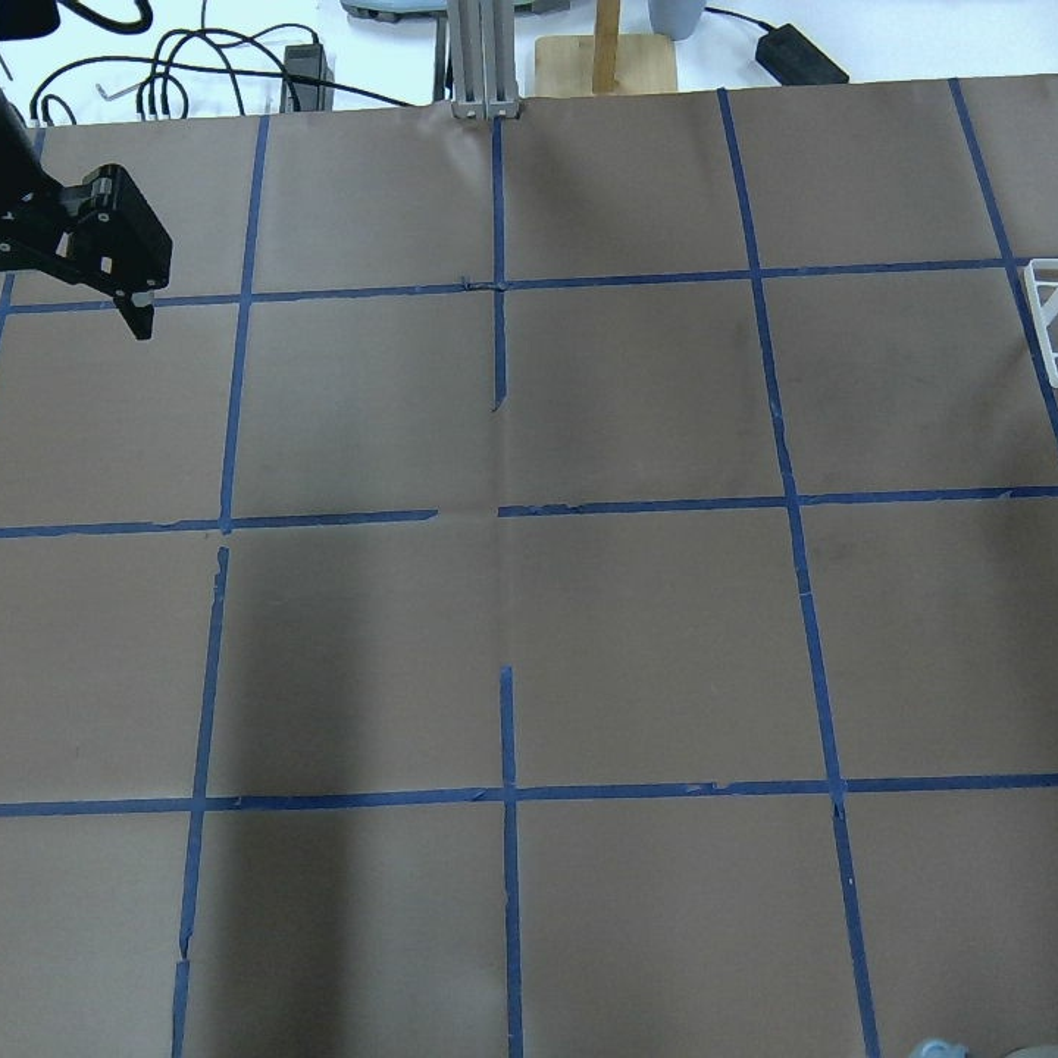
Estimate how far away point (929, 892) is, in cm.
74.3
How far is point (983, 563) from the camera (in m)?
0.840
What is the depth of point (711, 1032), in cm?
71.1
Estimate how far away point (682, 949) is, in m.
0.735
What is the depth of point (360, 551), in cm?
87.3
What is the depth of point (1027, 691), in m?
0.797
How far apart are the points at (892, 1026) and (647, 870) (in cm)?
19.2
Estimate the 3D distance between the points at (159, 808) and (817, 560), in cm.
56.4
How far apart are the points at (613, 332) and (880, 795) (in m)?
0.458
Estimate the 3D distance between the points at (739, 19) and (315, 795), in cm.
101.4
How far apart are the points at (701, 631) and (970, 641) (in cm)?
21.0
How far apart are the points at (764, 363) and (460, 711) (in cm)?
42.1
